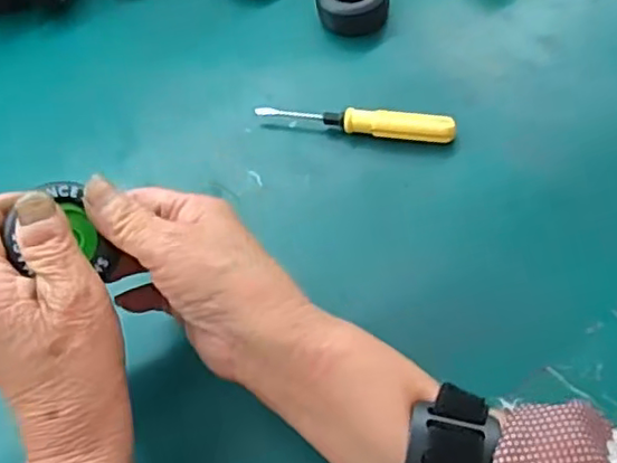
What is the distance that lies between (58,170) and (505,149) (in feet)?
0.933

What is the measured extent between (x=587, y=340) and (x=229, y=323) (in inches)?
7.41

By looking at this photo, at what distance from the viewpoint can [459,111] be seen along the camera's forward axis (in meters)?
0.432

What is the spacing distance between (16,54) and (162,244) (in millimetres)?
303

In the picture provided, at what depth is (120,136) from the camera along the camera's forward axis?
461 mm

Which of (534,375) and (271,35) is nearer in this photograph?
(534,375)

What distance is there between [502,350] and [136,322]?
0.649ft

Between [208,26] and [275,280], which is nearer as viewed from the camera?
[275,280]

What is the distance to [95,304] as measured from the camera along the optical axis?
28.9 cm

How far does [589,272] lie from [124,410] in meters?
0.248

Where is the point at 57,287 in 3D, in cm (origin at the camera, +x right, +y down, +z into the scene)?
(-10.2, 2.3, 28.6)

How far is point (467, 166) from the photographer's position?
1.354 feet

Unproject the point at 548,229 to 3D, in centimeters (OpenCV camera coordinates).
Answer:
(13.7, -0.1, 38.0)

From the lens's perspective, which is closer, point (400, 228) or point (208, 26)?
point (400, 228)

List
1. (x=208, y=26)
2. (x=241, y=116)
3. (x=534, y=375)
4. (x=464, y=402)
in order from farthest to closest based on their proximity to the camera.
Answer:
(x=208, y=26), (x=241, y=116), (x=534, y=375), (x=464, y=402)

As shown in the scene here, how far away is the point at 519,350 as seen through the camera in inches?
13.86

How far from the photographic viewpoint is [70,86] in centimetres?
49.2

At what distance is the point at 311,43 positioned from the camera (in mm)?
481

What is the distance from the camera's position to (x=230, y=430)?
363mm

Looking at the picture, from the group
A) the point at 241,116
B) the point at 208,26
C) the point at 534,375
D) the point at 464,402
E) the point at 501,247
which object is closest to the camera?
the point at 464,402

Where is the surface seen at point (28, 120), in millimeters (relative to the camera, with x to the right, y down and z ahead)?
(-189, -75, 481)

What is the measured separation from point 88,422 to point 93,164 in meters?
0.217

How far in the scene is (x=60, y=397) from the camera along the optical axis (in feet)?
0.900
